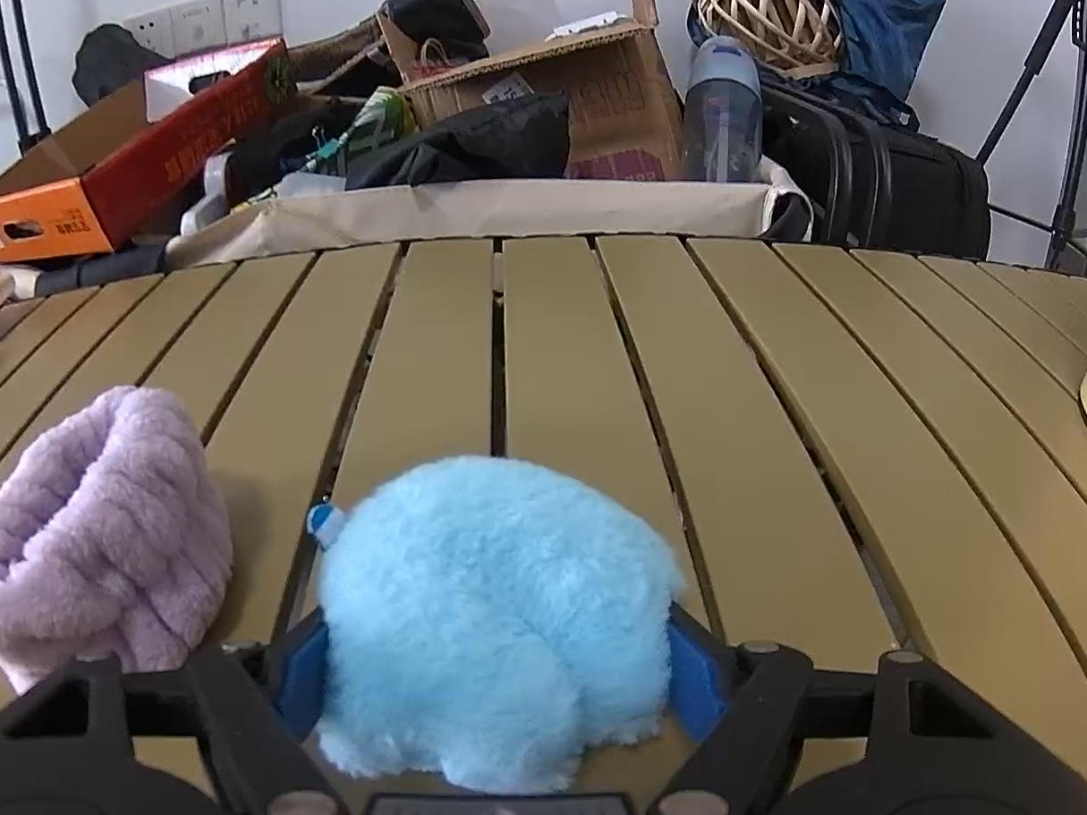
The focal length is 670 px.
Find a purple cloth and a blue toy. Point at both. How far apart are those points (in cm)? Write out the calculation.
Purple cloth: at (104, 544), depth ~ 13.6 cm
Blue toy: at (496, 604), depth ~ 11.6 cm
Difference in the image plane ~ 9.3 cm
Depth difference = 13.6 - 11.6 = 2.0 cm
Straight-line distance = sqrt(difference in the image plane**2 + depth difference**2) = sqrt(9.3**2 + 2.0**2) = 9.5 cm
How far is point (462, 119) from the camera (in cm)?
43.3
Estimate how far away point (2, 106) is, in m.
0.773
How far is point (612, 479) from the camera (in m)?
0.223
